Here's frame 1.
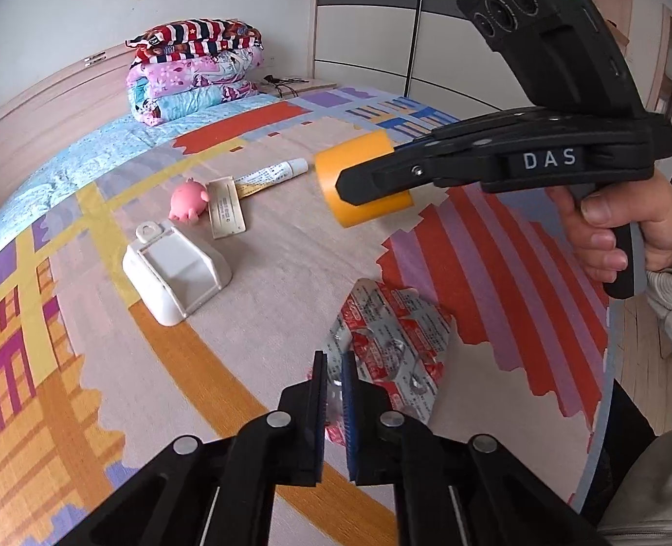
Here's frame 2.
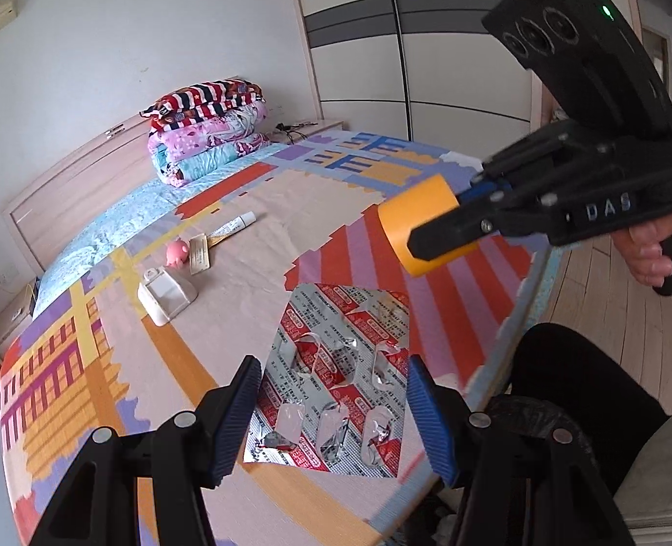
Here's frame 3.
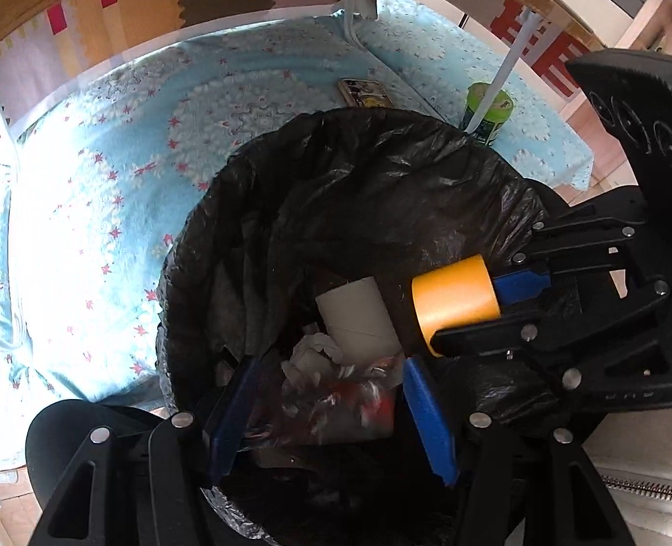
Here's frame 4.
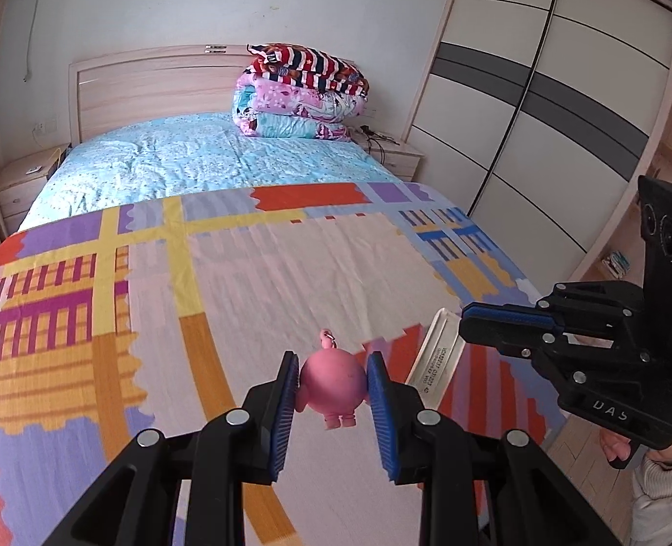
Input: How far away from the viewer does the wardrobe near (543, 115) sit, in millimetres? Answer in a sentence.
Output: I'd estimate 1269 mm.
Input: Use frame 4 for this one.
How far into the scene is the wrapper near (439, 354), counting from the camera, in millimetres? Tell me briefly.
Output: Looks like 146 mm.
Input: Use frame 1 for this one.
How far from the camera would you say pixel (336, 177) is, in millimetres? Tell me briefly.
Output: Close to 140 mm.
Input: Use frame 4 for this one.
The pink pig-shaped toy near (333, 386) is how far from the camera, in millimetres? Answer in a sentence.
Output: That's 107 mm.
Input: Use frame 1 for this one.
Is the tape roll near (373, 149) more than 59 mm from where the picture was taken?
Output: Yes
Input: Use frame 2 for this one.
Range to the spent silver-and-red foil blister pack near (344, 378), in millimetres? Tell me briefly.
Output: Approximately 111 mm.
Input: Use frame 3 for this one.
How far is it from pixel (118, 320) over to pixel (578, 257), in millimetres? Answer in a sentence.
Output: They're about 344 mm apart.
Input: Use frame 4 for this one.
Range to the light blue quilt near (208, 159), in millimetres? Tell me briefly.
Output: Approximately 1056 mm.
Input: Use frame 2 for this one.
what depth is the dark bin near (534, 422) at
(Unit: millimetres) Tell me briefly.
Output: Roughly 243 mm.
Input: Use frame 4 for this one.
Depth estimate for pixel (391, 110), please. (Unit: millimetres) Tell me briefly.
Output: 2048 mm, roughly.
